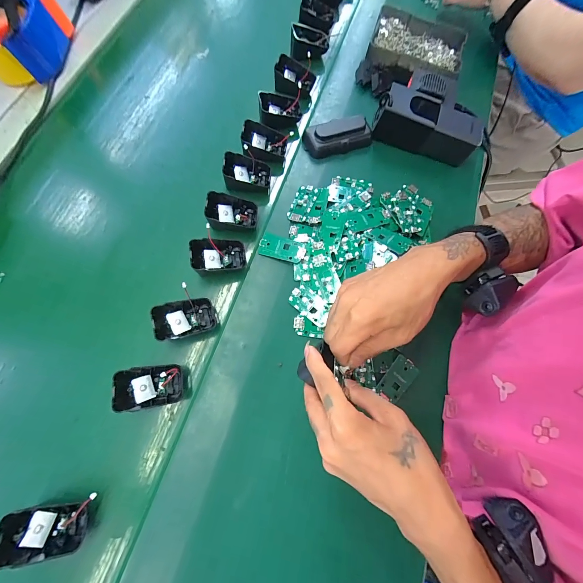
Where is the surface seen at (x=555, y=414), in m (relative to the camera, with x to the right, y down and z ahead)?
(0.193, 0.090, 0.207)

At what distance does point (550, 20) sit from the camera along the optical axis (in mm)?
484

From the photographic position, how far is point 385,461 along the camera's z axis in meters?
0.207

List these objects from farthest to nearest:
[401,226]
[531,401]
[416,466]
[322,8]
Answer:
1. [322,8]
2. [401,226]
3. [531,401]
4. [416,466]

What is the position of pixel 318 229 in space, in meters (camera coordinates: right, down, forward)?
(0.038, -0.086, 0.396)

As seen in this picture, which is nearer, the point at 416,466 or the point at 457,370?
the point at 416,466

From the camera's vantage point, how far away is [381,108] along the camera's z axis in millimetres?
457

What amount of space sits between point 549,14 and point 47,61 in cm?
84.3

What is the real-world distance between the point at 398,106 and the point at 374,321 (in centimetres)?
35.3

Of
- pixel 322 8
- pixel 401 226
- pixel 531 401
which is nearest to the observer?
pixel 531 401

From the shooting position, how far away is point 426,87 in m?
0.436

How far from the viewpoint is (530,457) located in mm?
217

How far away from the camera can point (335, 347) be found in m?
0.268

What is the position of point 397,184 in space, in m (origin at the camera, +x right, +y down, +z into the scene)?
(0.179, -0.182, 0.480)

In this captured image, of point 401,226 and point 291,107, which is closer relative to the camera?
point 401,226

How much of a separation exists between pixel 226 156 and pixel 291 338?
0.270 meters

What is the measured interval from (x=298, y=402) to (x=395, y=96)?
0.452 meters

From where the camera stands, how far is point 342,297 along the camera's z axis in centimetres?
27.1

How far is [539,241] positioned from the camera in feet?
1.019

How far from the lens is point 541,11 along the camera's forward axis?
1.593ft

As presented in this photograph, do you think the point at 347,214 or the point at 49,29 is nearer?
the point at 347,214

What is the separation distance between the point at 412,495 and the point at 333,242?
0.924 ft

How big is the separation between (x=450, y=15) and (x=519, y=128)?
0.277 meters
